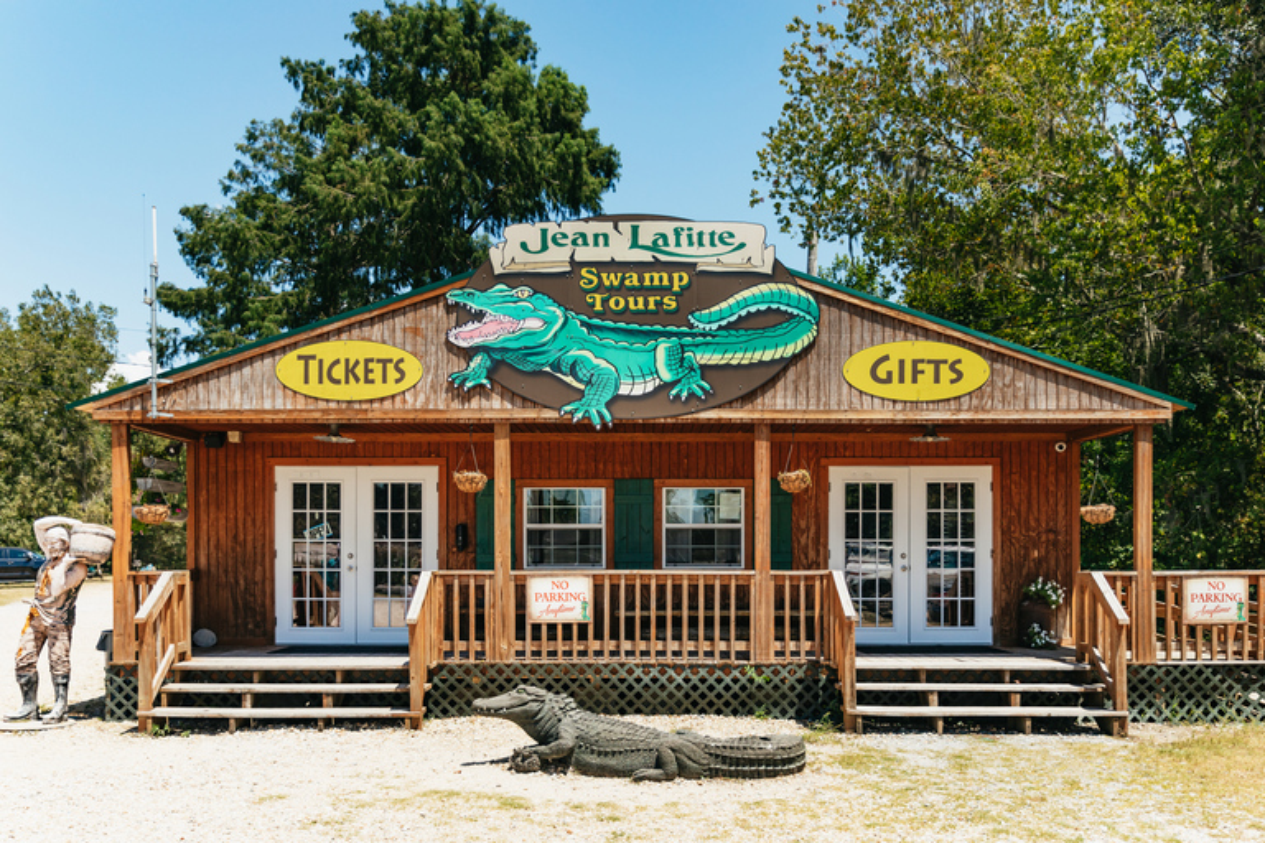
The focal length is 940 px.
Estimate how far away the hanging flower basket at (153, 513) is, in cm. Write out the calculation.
Edge pixels: (131, 513), (170, 513)
Physical size: about 39.4 cm
Apparent size = 170 - 131 = 39 px
Depth = focal length * physical size / apparent size = 940 * 39.4 / 39 = 949.6 cm
